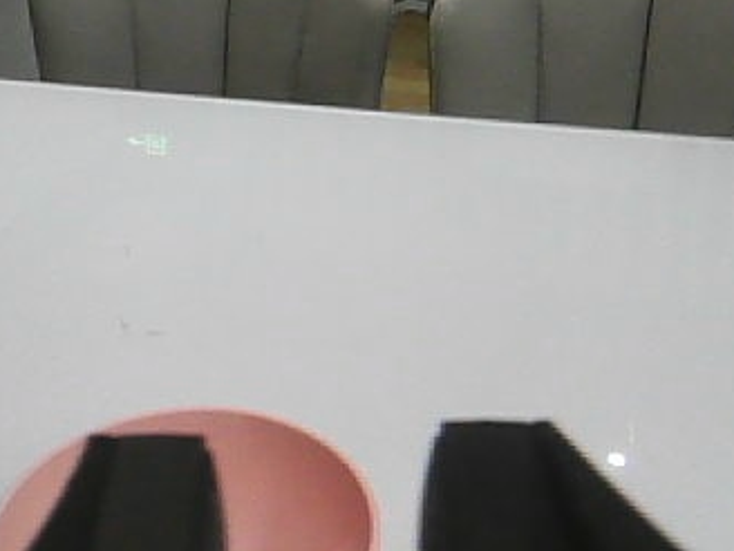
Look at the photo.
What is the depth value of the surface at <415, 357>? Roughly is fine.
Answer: 59 centimetres
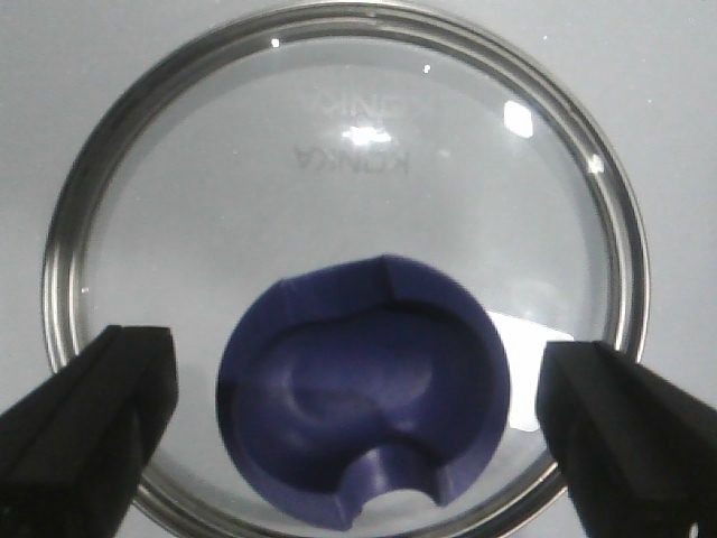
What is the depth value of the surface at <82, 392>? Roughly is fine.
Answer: 8 centimetres
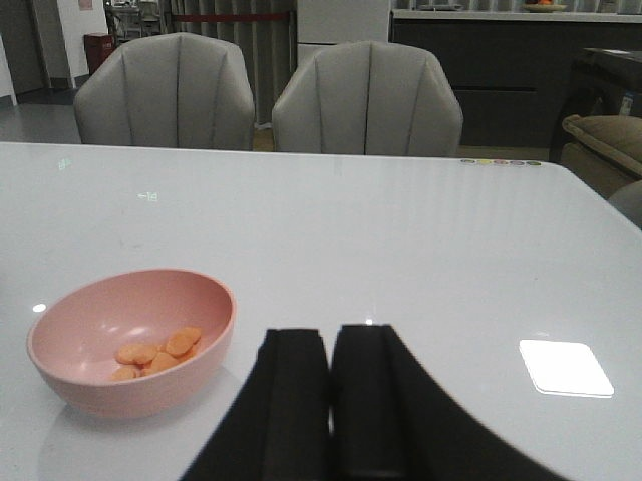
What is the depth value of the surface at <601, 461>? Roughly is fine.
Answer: 31 centimetres
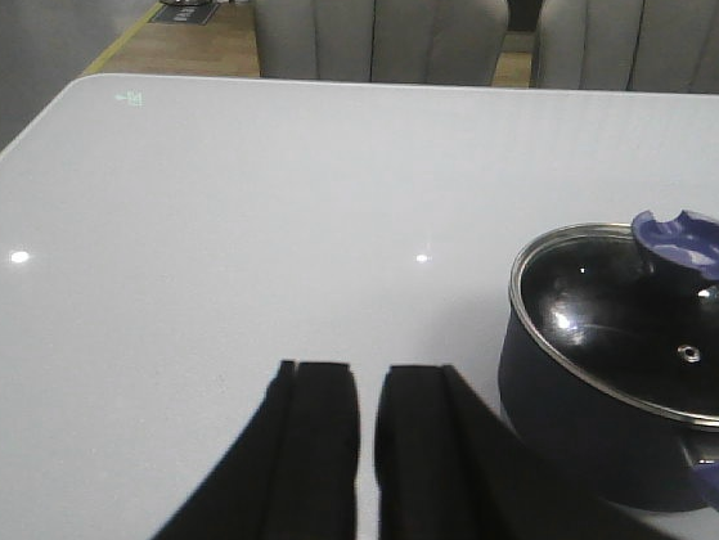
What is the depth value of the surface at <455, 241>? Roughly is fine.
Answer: 56 centimetres
